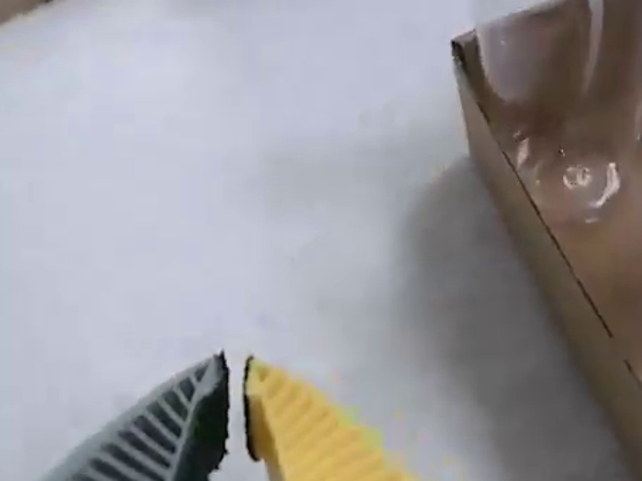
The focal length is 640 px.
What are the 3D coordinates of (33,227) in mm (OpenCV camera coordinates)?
(-103, -5, 220)

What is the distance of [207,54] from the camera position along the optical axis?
242 millimetres

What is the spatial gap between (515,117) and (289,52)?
0.084 m

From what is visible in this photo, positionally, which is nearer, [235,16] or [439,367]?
[439,367]

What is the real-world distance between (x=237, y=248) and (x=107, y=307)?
4.6cm

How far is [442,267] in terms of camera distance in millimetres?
187

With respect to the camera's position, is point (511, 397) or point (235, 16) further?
point (235, 16)

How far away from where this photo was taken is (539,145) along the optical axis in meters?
0.201

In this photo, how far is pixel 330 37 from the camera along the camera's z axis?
0.768 feet

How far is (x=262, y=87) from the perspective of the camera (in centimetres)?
23.0

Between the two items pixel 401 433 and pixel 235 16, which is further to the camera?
pixel 235 16

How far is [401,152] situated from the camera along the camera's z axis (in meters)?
0.207

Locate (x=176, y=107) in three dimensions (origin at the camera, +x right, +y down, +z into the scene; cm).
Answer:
(-5.4, -5.0, 23.3)

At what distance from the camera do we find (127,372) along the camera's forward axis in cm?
18.9

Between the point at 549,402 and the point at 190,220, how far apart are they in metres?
0.119

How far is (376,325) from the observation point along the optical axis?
18.3 cm
